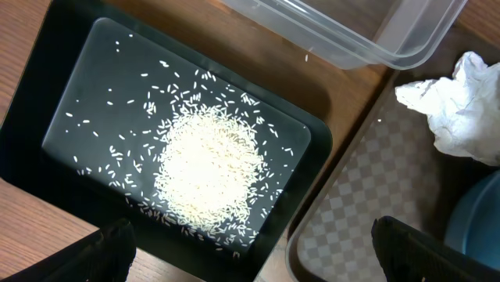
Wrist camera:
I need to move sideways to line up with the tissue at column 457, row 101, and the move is 7.9 in to the right.
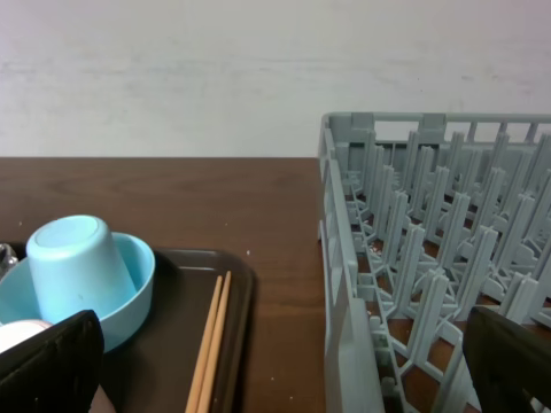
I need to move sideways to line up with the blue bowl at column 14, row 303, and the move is 7.9 in to the left.
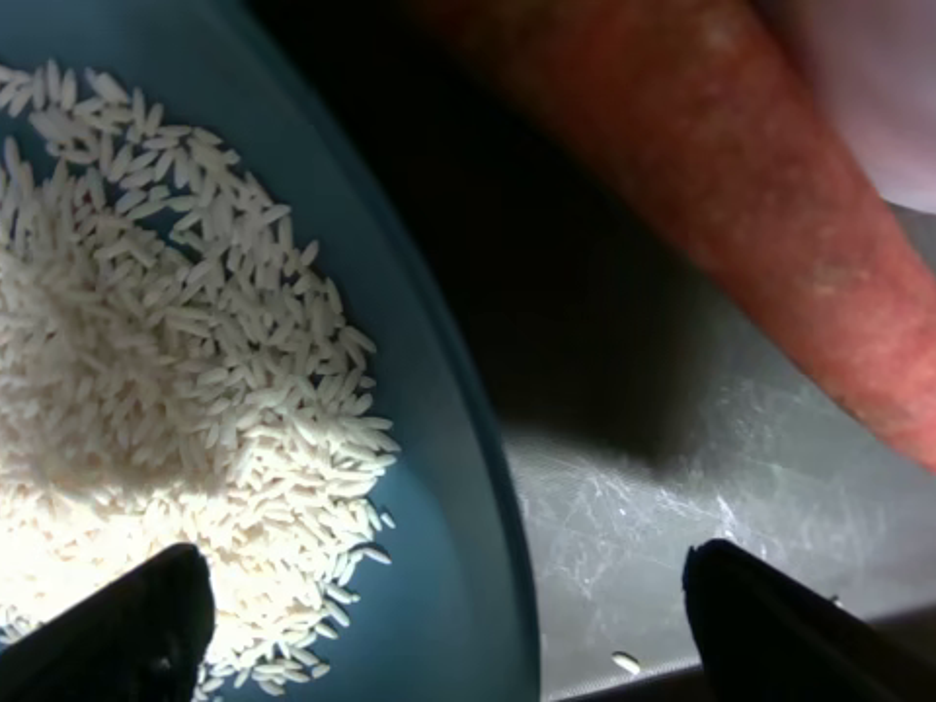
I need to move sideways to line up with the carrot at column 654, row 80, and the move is 0.9 in to the right.
